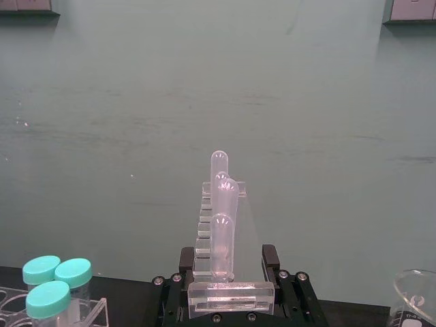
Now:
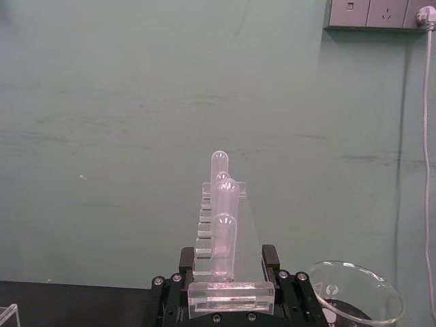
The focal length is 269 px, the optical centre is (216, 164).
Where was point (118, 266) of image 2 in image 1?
[164, 263]
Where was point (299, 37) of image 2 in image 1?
[355, 34]
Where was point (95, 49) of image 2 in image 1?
[148, 52]
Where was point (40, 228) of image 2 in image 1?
[92, 224]
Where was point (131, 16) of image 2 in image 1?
[183, 18]
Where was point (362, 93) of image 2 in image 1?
[423, 91]
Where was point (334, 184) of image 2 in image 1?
[388, 187]
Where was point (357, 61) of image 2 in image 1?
[419, 57]
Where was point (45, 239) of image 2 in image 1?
[96, 235]
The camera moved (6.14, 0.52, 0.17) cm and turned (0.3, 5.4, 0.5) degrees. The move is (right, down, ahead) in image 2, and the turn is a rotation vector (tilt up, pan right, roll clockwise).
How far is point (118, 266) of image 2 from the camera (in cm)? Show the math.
Match in image 1: (164, 263)
Lens distortion: small
Corrected for the turn = (164, 263) rotated by (-0.3, -5.4, -0.5) degrees = (138, 267)
Parallax in x = 138 − 118 = 20 px
Pixels from centre = 138 − 216 = -78 px
Depth = (focal length × move right − pixels from centre × move ahead) ÷ parallax = (269 × 6.14 − (-78) × 0.17) ÷ 20 = (1651.66 − (-13.26)) ÷ 20 = 1664.92 ÷ 20 = 83.2 cm
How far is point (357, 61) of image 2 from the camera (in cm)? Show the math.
Match in image 1: (419, 57)
Lens distortion: small
Corrected for the turn = (419, 57) rotated by (-0.3, -5.4, -0.5) degrees = (381, 64)
Parallax in x = 381 − 357 = 24 px
Pixels from centre = 381 − 216 = 165 px
Depth = (focal length × move right − pixels from centre × move ahead) ÷ parallax = (269 × 6.14 − 165 × 0.17) ÷ 24 = (1651.66 − 28.05) ÷ 24 = 1623.61 ÷ 24 = 67.7 cm
